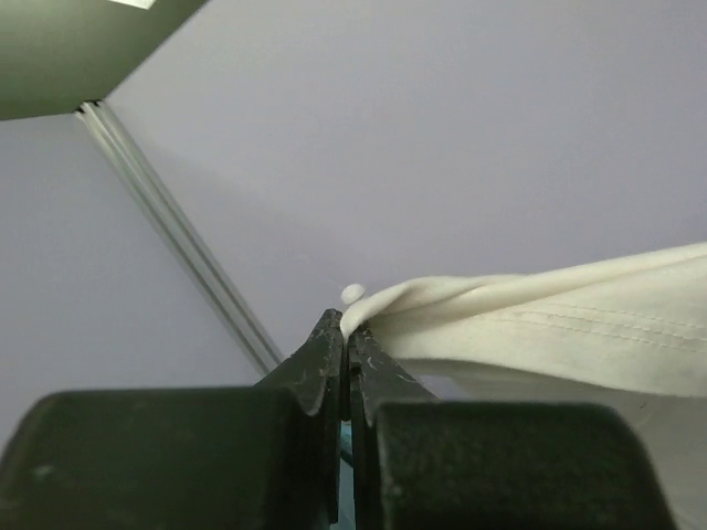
Q: Does the camera see point [375, 61] at a greater distance than point [120, 168]?
A: no
Q: If you stretched a string from point [320, 69] straight to point [453, 107], how long would it be?
A: about 0.15 m
Q: What is the distance between point [541, 186] and point [440, 348], measured point to point?
A: about 0.35 m
Q: How long would a straight line from point [236, 179] to point [375, 61] be?
A: about 0.22 m
Q: Distance of point [320, 69] from camera < 0.2 m?
A: no
Q: Find the depth of point [440, 348].
A: about 0.16 m
